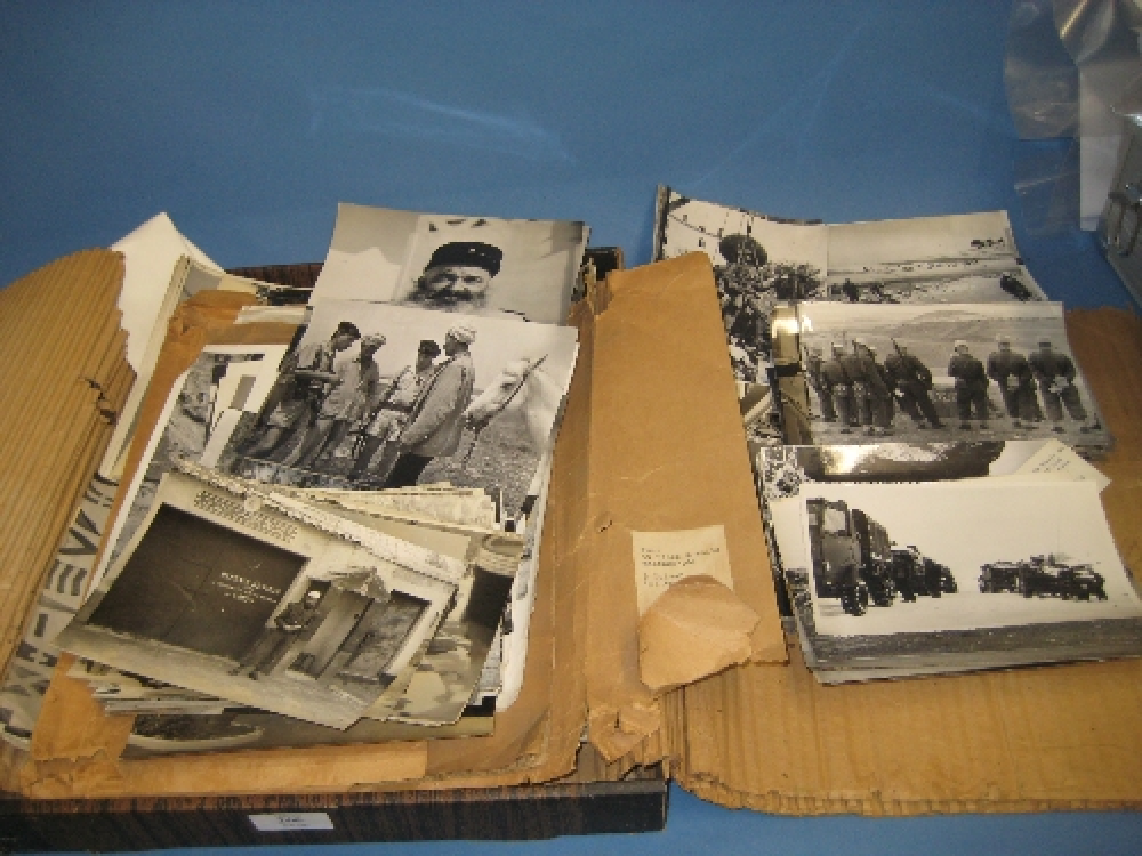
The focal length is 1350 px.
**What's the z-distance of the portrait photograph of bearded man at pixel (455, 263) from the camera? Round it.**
Roughly 42 inches.

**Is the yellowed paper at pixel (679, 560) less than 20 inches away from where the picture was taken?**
no

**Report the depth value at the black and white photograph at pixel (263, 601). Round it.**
Roughly 32 inches.

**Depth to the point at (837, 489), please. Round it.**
The camera is 36 inches from the point at (837, 489).

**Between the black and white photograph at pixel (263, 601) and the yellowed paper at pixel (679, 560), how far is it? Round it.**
My estimate is 10 inches.

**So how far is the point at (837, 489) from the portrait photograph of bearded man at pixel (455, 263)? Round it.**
I get 14 inches.

